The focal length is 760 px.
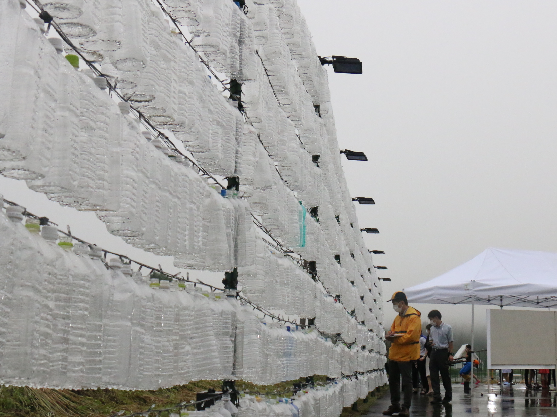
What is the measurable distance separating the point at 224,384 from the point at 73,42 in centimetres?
194

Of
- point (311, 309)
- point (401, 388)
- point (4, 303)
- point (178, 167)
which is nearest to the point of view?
point (4, 303)

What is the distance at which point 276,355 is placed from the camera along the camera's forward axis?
4.74 m

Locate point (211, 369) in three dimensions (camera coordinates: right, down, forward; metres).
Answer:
(-0.30, 0.72, 3.43)

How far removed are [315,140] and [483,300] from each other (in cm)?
1116

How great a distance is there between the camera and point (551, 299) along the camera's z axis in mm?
19391

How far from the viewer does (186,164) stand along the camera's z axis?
3313mm

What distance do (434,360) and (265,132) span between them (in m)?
11.3

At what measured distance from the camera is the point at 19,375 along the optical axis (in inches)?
75.8

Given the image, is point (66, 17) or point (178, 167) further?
point (178, 167)

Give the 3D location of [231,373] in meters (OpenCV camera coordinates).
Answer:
(-0.23, 0.81, 3.70)

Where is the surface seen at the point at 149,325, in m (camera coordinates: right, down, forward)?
(-0.45, 0.41, 2.70)

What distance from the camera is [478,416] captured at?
11.0 metres

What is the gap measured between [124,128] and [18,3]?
2.10 ft

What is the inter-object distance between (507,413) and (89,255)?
35.1ft

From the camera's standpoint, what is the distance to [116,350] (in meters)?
2.44

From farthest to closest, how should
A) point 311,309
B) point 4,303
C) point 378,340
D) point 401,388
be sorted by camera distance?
point 378,340, point 401,388, point 311,309, point 4,303

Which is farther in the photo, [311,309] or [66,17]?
[311,309]

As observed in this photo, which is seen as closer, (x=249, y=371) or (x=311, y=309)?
(x=249, y=371)

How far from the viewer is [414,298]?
1727 cm

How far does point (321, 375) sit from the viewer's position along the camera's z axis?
7130 mm

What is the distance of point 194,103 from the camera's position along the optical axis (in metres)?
3.26

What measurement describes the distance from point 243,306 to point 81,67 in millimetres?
1802
